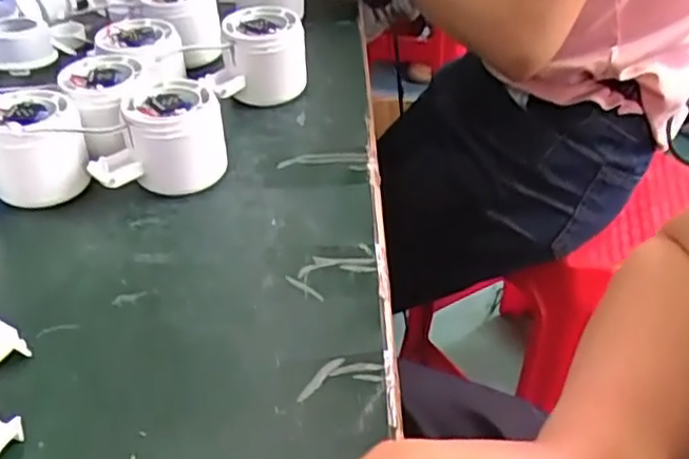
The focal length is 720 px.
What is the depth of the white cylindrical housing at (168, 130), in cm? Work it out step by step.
Edges: (176, 79), (176, 196)
Physical span ≈ 7.0 cm
Apparent span = 196 − 79 = 117 px
Depth = focal length × physical span ÷ apparent span = 720 × 7.0 ÷ 117 = 43.1 cm
